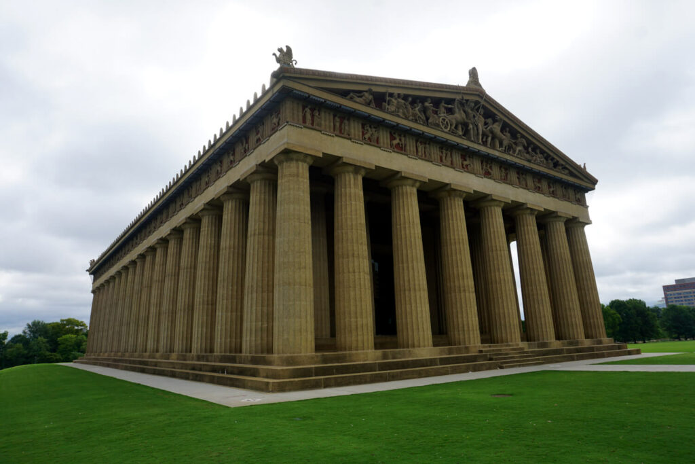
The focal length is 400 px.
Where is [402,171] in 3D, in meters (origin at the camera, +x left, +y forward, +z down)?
(-3.78, 27.52, -4.13)

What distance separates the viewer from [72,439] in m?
9.17

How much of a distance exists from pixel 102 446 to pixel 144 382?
57.0 ft

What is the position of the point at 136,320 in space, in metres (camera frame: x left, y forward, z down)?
(24.70, 47.22, 10.42)

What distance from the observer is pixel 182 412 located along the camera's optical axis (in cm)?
1205

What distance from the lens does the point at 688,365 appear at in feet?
68.7

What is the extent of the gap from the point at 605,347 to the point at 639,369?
55.6 feet

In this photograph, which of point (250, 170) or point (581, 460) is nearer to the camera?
point (581, 460)

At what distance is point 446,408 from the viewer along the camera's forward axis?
11.3 meters

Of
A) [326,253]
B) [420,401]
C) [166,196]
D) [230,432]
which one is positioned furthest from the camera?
[166,196]

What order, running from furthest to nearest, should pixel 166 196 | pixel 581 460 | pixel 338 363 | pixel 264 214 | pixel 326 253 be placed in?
pixel 166 196 > pixel 326 253 > pixel 264 214 > pixel 338 363 > pixel 581 460

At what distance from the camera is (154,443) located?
8336 millimetres

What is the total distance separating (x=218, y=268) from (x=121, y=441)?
22.9 metres

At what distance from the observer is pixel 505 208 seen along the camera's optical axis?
36.1 metres

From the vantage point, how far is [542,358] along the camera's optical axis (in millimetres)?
28047

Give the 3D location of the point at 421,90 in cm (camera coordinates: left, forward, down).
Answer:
(-549, 3002, -1057)

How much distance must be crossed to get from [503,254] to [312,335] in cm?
1790

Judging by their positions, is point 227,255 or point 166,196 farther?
point 166,196

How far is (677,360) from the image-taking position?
24281 millimetres

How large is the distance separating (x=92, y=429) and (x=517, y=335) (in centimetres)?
2805

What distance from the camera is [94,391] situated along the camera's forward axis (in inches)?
787

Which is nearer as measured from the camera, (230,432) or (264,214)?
(230,432)

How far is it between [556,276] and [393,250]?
1932 cm
